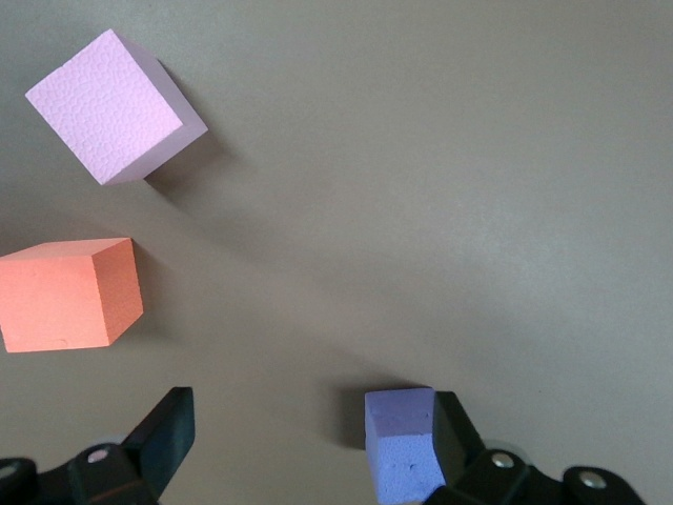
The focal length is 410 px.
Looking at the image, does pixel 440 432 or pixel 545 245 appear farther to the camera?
pixel 545 245

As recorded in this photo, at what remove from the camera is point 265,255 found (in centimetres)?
31.0

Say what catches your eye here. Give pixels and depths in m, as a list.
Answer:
- orange block [66,294]: 0.246 m

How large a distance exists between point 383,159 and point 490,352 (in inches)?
7.27

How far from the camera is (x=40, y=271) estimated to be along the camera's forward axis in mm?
242

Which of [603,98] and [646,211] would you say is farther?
[646,211]

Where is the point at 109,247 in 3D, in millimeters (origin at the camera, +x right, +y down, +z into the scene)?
(-151, -6, 267)

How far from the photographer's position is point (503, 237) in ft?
1.049

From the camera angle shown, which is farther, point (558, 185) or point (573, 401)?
point (573, 401)

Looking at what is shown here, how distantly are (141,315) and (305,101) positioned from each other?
0.199 meters

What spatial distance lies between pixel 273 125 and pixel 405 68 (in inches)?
3.98

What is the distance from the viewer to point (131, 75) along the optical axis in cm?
21.9

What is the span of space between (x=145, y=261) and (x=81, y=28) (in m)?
0.160

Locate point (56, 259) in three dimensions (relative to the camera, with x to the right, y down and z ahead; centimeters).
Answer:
(-16.9, 0.1, 24.1)

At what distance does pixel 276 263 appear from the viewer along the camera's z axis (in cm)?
31.2

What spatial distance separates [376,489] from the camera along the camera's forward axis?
0.301 metres

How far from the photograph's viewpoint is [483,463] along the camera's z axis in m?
0.104

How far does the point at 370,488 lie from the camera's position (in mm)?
365
